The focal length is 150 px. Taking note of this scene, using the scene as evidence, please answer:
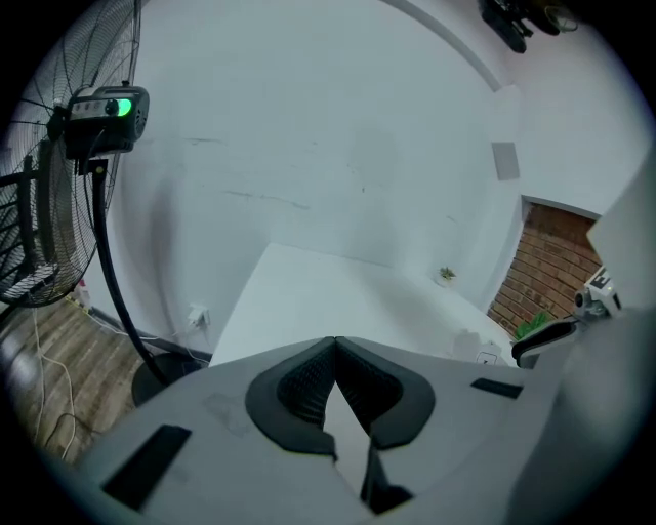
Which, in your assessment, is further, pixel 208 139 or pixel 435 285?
pixel 435 285

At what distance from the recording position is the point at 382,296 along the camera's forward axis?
0.351 m

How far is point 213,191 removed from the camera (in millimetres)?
379

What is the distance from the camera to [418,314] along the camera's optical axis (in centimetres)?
31.5

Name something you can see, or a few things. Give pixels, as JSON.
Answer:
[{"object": "standing fan", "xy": [96, 113]}]

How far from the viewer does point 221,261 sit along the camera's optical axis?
0.463 metres

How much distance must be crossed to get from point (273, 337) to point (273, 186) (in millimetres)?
419

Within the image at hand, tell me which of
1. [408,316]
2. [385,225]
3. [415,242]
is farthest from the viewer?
[415,242]

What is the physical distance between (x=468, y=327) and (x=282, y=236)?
1.981ft

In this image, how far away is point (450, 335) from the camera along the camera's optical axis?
0.262m

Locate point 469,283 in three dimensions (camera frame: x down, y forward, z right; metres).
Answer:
(0.119, 0.715, 0.801)

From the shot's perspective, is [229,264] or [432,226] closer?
[229,264]

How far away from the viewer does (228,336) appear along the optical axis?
0.143 meters

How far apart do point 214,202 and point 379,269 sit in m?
0.594

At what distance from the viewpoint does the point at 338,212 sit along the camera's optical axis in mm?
491

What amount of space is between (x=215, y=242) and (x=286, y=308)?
399 mm

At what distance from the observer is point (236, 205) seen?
412mm

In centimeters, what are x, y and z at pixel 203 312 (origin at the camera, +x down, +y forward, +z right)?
(20.1, 51.0, -51.8)
